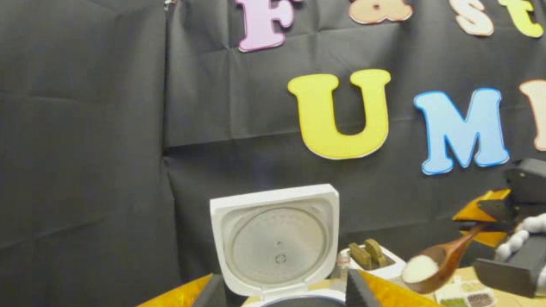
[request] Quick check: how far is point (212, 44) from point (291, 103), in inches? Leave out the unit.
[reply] 17.6
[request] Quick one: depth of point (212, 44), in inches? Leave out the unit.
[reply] 40.6
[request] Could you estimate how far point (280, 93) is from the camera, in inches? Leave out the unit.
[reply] 37.8
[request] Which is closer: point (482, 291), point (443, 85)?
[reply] point (482, 291)
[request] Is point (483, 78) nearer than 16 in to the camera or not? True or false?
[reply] false
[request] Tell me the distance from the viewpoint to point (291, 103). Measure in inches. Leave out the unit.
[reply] 37.5
